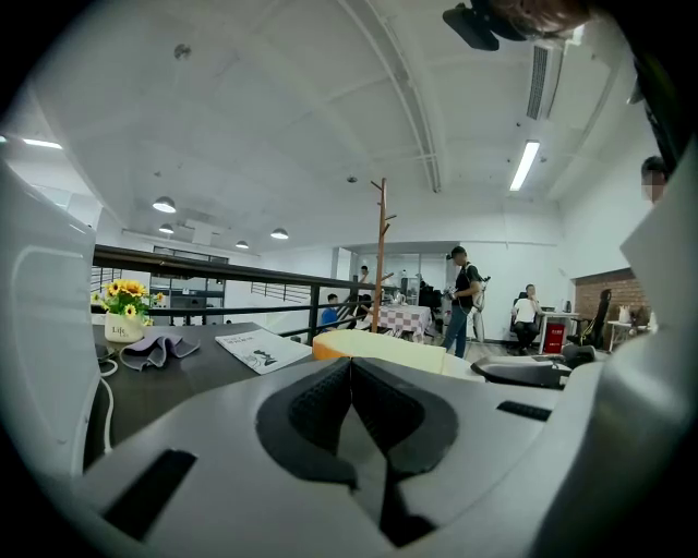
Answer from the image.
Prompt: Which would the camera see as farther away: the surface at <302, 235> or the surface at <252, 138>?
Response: The surface at <302, 235>.

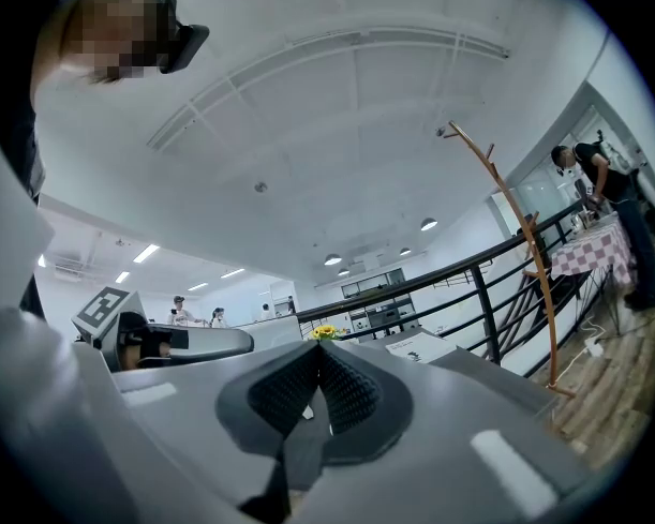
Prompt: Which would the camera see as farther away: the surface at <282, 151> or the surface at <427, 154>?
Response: The surface at <427, 154>.

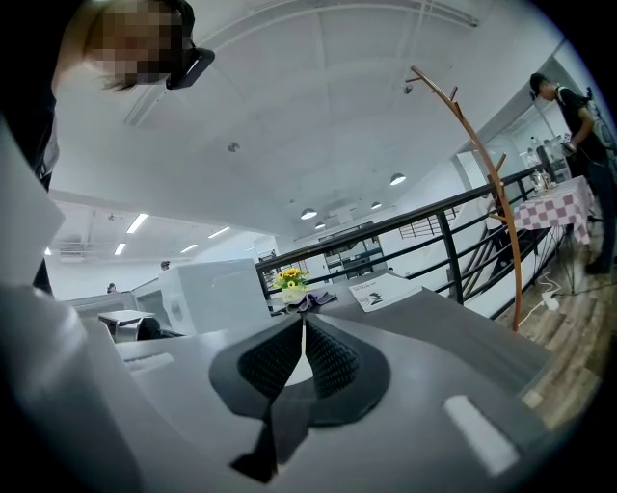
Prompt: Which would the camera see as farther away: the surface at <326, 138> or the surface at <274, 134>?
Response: The surface at <326, 138>.

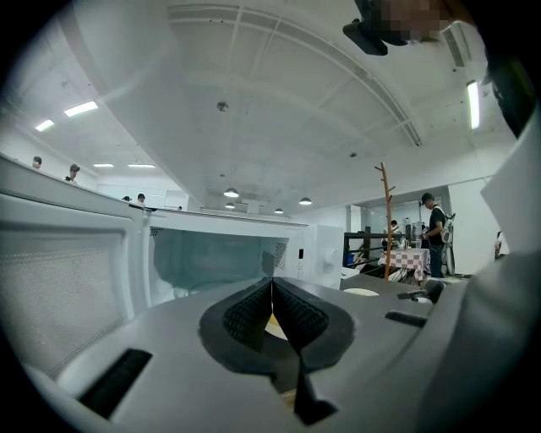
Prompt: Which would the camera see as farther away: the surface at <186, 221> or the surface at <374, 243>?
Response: The surface at <374, 243>.

